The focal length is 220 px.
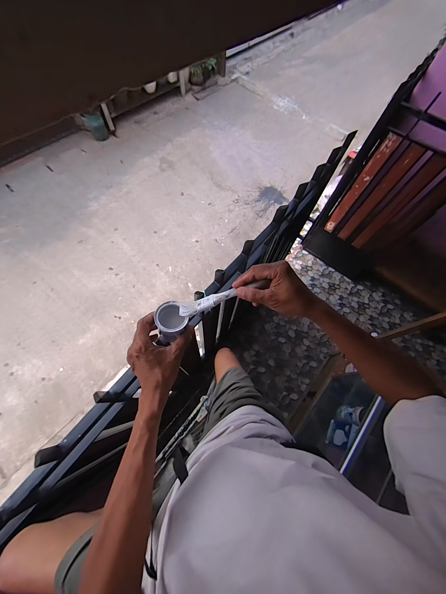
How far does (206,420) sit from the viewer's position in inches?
22.12

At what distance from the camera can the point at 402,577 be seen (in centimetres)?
16.0

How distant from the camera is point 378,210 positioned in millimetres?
2170

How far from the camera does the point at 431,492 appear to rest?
216 mm

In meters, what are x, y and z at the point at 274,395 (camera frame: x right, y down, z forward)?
(0.530, 1.015, 2.261)

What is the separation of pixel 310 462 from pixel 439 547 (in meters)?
0.209

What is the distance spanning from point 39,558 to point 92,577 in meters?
0.384

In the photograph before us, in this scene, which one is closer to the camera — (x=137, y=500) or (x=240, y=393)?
(x=137, y=500)

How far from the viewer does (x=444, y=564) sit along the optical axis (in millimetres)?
161

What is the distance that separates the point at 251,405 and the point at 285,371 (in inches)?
77.81

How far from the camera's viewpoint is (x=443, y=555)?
166mm

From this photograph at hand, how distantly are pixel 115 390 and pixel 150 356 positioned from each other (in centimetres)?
43.2

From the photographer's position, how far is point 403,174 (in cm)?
179.8

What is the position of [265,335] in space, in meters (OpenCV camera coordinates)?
(0.484, 0.434, 2.475)

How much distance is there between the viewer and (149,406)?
323 millimetres

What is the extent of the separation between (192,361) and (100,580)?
1623 mm

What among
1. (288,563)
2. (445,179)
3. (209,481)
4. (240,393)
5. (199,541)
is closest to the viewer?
(288,563)

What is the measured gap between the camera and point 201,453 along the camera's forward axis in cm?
45.4

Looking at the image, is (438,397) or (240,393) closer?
(438,397)

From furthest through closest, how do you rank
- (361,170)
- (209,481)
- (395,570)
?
(361,170)
(209,481)
(395,570)

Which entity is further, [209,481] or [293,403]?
[293,403]

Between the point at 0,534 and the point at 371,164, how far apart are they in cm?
291.2

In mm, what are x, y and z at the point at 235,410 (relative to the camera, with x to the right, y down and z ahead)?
(30, 273, 527)
